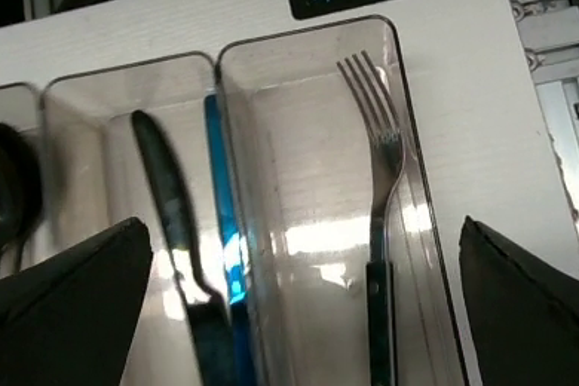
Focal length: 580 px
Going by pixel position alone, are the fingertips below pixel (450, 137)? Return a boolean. true
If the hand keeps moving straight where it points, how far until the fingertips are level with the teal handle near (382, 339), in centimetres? roughly 3.2 centimetres
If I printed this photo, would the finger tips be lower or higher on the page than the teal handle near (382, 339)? higher
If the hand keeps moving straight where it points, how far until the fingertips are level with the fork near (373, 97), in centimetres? roughly 13.1 centimetres
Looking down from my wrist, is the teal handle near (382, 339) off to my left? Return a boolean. false
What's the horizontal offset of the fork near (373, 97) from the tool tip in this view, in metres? right 0.028 metres
